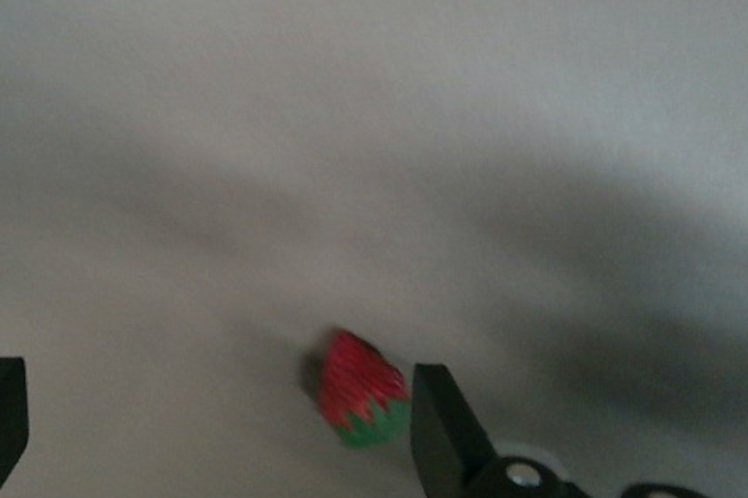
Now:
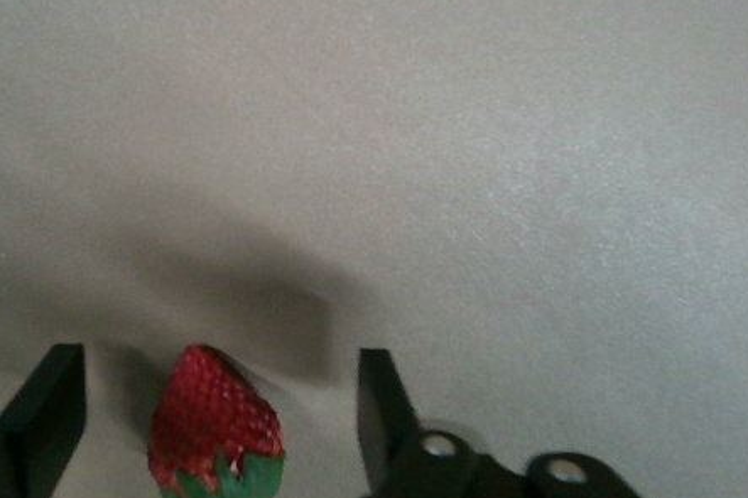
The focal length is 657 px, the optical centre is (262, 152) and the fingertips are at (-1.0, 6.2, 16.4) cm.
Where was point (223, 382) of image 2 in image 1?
[365, 354]
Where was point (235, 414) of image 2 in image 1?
[377, 374]
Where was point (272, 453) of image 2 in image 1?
[404, 398]
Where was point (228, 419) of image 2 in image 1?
[373, 377]
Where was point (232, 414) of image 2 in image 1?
[375, 374]
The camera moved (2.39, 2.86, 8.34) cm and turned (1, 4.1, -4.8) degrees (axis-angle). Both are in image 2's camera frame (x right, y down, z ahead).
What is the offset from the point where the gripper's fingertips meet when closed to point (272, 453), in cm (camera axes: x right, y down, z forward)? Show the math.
Same point in image 1: (404, 398)
Lens distortion: small
Corrected for the turn = (404, 398) rotated by (-1, -4.1, 4.8) degrees = (335, 417)
Shift in x = 335 - 272 = 63 px
Pixels from centre = 335 - 262 = 73 px
Depth = (focal length * move right - pixels from centre * move ahead) / shift = (657 * 2.39 - 73 * 8.34) / 63 = (1570.23 - 608.82) / 63 = 961.41 / 63 = 15.3 cm
Right of the camera = (x - centre x) * depth / focal length = (272 - 262) * 15.3 / 657 = 0.2 cm
Down from the camera = (y - centre y) * depth / focal length = (453 - 152) * 15.3 / 657 = 7.0 cm
Offset = (right, down, depth) - fingertips = (0.2, 7.0, 15.3) - (-1.0, 6.2, 16.4) = (1.2, 0.8, -1.1) cm
Would the fingertips close on that exact spot? yes
